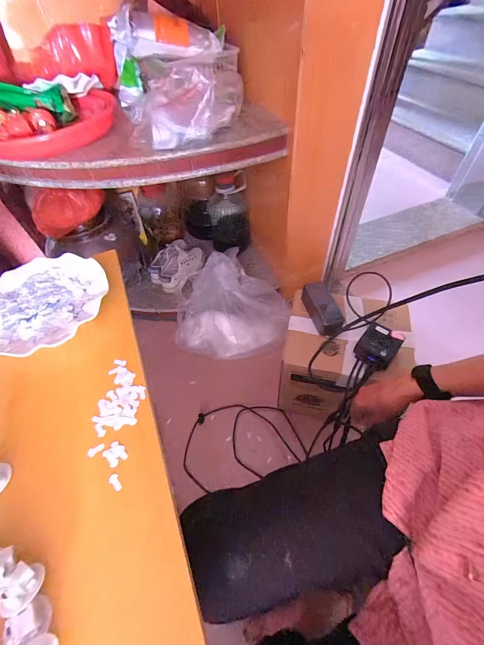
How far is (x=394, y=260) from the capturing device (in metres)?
1.169

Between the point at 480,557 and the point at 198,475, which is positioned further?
the point at 198,475

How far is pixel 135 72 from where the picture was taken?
816mm

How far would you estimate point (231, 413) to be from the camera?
33.55 inches

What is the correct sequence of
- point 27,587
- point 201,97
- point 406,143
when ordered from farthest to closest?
point 406,143
point 201,97
point 27,587

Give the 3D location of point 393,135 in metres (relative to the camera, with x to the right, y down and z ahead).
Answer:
(0.857, -1.064, 1.593)

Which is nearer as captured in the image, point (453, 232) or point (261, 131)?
point (261, 131)

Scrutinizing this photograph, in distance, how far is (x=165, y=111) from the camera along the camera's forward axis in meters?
0.619

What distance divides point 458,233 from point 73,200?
1.506m

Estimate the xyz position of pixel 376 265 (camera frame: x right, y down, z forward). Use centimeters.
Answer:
(55.7, -23.5, 116.1)

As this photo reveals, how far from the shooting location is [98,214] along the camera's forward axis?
0.910 meters

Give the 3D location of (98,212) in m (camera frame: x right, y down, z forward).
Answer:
(-0.455, -0.350, 0.891)

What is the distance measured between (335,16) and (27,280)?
2.553ft

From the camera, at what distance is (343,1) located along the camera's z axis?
537 millimetres

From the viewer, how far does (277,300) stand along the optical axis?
3.367 ft

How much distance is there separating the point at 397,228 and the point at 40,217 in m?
1.376

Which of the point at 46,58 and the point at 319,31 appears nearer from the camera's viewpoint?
the point at 319,31

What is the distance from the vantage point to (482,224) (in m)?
1.244

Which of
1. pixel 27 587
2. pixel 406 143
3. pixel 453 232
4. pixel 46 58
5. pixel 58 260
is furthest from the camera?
pixel 406 143

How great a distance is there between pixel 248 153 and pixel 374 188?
1.315m

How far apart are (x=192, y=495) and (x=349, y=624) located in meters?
0.484

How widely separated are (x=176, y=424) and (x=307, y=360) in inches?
18.79

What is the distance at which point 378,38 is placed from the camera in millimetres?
586
